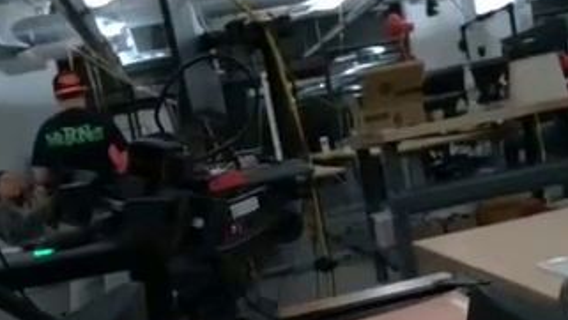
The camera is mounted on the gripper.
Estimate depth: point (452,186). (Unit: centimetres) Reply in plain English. The estimated depth of point (452,186) from the camera is 252.8 cm.
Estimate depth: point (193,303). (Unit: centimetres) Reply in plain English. The estimated depth of point (193,303) from the camera is 73.7 cm.
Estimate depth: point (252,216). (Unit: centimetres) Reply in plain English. The estimated depth of point (252,216) from the camera is 84.6 cm.
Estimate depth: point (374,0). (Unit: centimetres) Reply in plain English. The estimated depth of point (374,0) from the camera is 598.0 cm.
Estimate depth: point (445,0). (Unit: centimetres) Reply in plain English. The estimated depth of point (445,0) from the camera is 611.6 cm.
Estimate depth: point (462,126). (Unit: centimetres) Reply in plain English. The estimated depth of point (462,126) from the camera is 258.3 cm.
